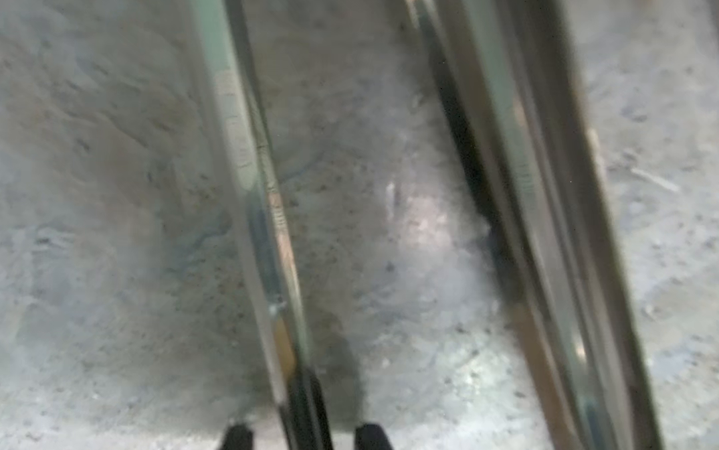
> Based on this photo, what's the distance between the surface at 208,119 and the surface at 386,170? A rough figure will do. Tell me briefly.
About 3 cm.
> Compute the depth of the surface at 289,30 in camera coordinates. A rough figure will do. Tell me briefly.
About 7 cm from the camera.
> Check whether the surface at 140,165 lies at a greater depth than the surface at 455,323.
No
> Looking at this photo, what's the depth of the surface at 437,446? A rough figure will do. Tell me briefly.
11 cm.
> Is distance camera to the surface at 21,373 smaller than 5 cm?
No
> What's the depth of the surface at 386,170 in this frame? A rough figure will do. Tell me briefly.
Roughly 8 cm from the viewpoint.
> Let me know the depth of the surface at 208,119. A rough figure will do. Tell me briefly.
That's 7 cm.
